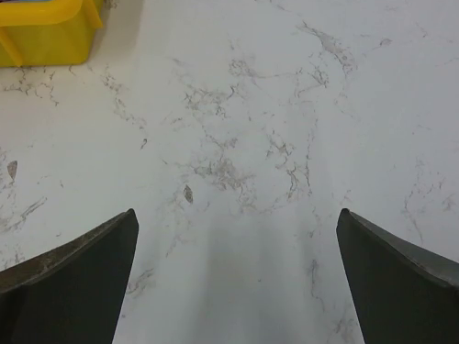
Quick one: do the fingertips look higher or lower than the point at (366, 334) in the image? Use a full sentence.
The fingertips are higher in the image.
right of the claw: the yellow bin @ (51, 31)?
nope
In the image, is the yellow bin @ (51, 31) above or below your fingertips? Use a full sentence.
In the image, the yellow bin @ (51, 31) is above the fingertips.
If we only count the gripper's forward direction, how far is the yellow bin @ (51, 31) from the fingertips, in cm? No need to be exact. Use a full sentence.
Only counting the approach direction, the yellow bin @ (51, 31) is forward of the fingertip plane by 17 centimetres.
